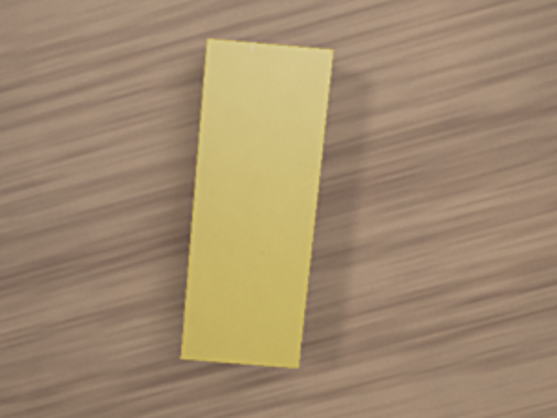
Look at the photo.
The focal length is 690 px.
Measure how far the block seen at (255, 202) and the spot at pixel (81, 264) are from each other.
about 7.4 centimeters
Is the spot at pixel (402, 285) at a shallower depth than the block seen at (255, 202)? Reply YES or NO.
NO
How far is the spot at pixel (81, 79) from where the picture was taken?
about 24.3 centimeters
Give me the direct distance from the spot at pixel (81, 79) to the spot at pixel (510, 307).
about 17.9 centimeters
